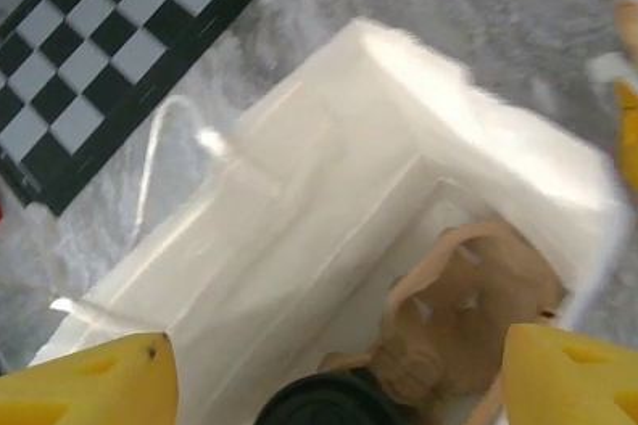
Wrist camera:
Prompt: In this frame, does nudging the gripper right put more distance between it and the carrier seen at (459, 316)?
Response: No

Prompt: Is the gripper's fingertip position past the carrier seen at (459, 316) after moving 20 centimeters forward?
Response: No

